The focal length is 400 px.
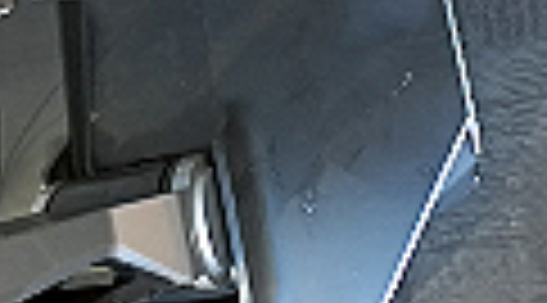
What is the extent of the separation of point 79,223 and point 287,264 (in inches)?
8.97

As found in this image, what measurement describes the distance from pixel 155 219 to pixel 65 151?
0.785ft

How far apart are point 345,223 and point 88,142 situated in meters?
0.32

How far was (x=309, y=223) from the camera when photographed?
1.292 ft

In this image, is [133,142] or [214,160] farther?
[133,142]

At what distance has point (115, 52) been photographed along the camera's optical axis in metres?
0.50

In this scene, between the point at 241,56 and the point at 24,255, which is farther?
the point at 241,56

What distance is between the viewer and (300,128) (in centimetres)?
40.5

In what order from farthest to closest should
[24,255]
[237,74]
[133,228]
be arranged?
1. [237,74]
2. [133,228]
3. [24,255]

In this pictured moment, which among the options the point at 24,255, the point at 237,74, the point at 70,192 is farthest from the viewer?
the point at 237,74

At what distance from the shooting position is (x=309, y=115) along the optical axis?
406 millimetres

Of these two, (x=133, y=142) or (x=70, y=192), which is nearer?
(x=70, y=192)

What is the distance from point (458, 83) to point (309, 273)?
0.736ft

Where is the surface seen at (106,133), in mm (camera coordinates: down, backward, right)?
(-23, -474, -208)

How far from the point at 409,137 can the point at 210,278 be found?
225mm

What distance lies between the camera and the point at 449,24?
39.0 centimetres

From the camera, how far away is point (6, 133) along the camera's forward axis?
47.4 cm

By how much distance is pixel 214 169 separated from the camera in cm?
38.0

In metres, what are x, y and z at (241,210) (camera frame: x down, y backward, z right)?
(0.061, -0.406, -0.033)

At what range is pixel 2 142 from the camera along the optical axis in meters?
0.47

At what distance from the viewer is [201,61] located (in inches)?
18.32

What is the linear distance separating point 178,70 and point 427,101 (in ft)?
0.90

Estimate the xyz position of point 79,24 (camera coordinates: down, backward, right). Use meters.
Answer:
(-0.167, -0.503, -0.255)
